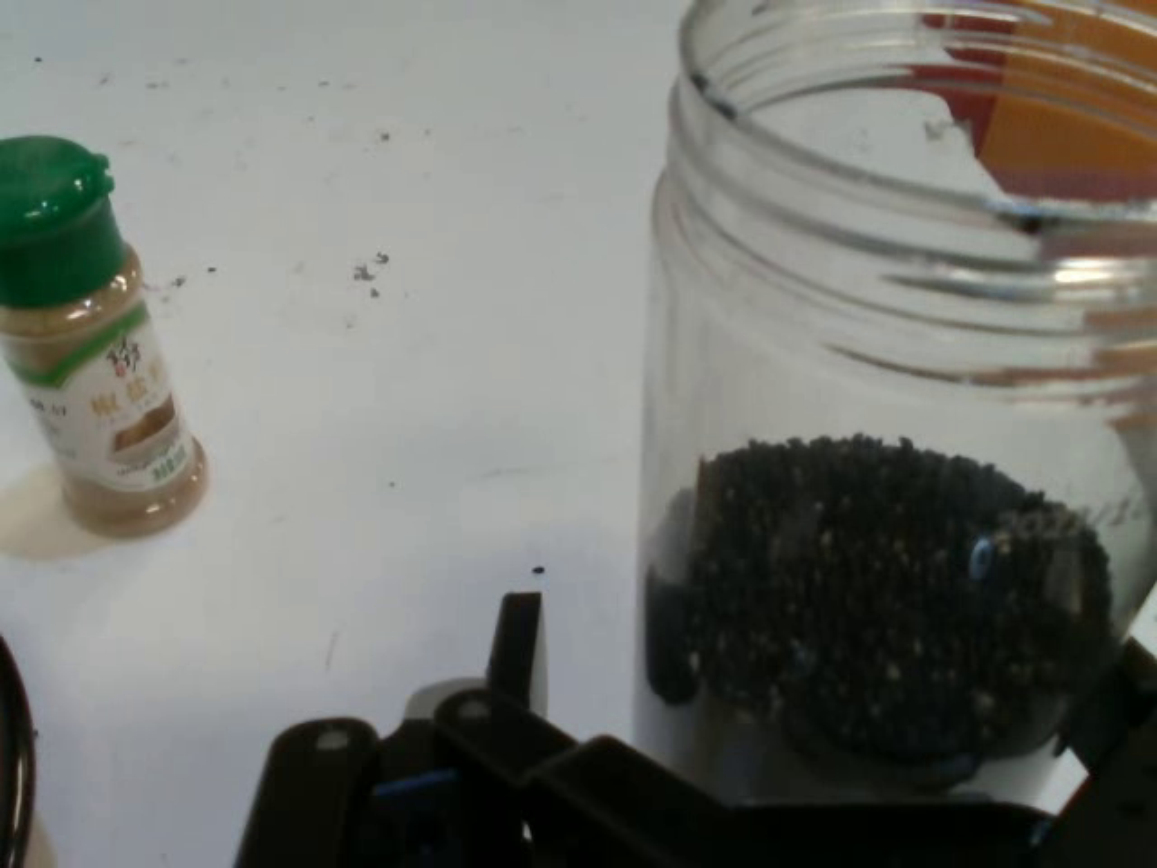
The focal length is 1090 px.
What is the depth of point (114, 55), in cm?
50.6
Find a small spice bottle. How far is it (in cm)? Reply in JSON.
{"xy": [78, 339], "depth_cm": 25.2}
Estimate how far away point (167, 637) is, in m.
0.275
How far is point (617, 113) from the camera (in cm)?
46.2
